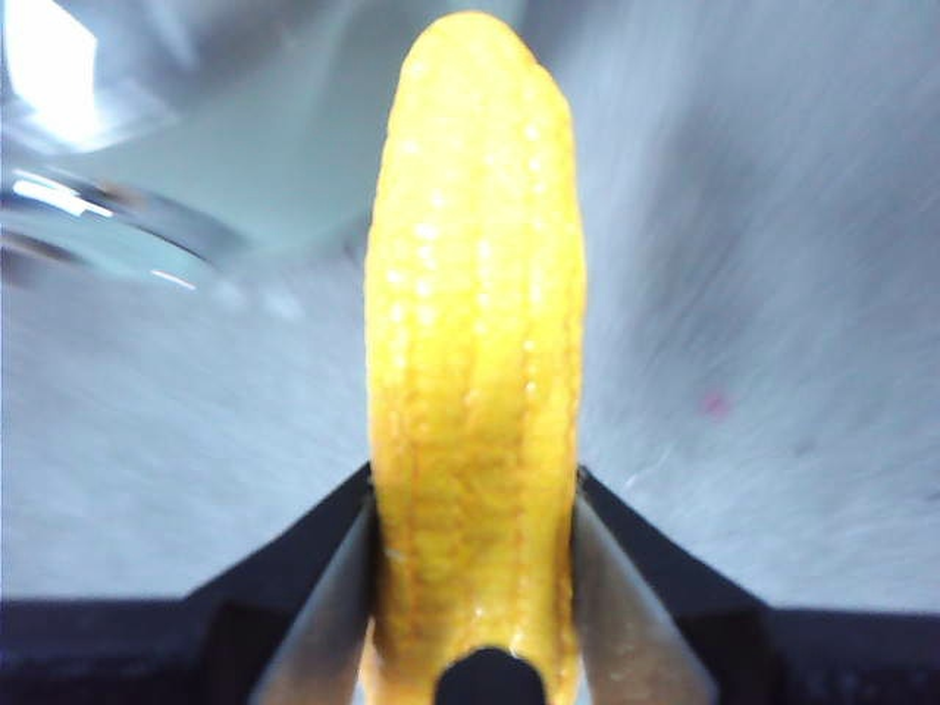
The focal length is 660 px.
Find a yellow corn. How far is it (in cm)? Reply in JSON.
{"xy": [475, 265], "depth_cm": 9.5}
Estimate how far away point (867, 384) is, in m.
0.254
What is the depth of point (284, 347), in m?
0.279
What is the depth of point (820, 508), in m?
0.254
